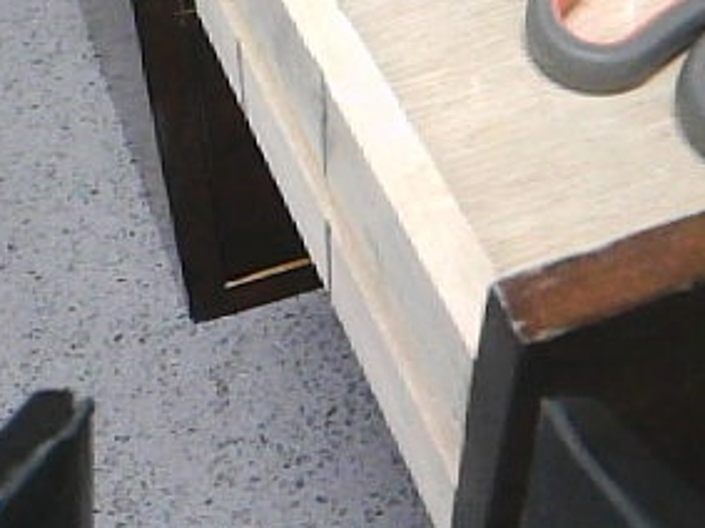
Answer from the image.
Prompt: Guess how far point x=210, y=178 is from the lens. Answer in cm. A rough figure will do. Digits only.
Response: 33

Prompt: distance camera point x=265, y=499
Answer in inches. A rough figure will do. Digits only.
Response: 13

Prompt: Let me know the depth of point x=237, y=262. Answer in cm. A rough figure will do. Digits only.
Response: 36

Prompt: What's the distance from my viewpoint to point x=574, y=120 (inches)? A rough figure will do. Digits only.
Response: 10

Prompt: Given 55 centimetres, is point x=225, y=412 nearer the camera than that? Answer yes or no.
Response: Yes.

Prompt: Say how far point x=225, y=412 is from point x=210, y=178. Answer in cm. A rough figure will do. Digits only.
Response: 7

